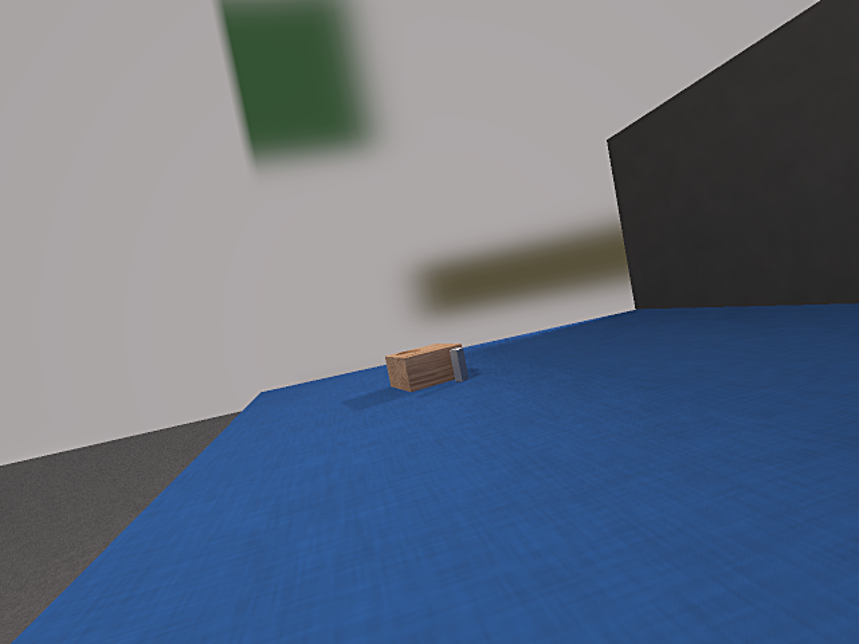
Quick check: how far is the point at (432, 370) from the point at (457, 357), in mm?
48 millimetres
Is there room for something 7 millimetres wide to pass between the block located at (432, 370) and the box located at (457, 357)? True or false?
true
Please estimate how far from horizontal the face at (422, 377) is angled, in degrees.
90°
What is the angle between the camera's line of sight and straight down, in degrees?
87°
